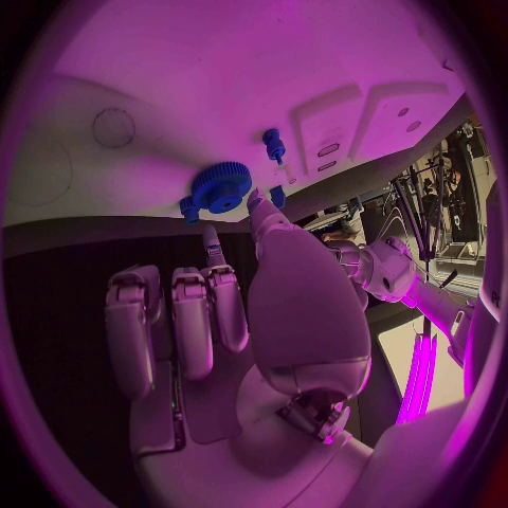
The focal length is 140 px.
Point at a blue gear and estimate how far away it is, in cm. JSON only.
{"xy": [220, 189], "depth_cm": 12.2}
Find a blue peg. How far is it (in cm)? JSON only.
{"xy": [275, 143], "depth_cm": 9.2}
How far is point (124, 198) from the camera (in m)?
0.092
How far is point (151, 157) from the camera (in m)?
0.073
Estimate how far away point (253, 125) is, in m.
0.083
